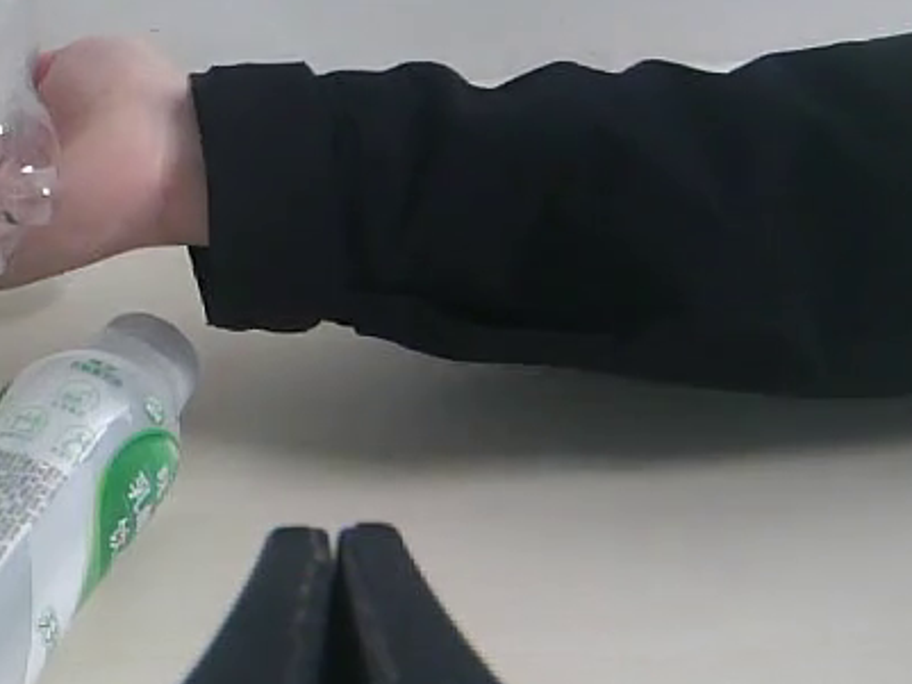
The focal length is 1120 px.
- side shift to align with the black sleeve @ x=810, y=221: right 14 centimeters
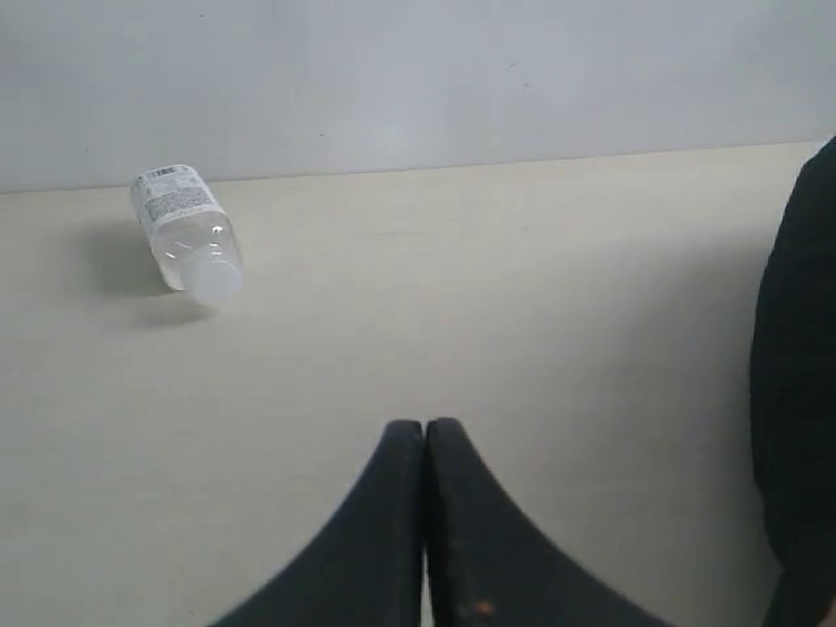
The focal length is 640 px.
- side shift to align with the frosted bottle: left 16 centimeters
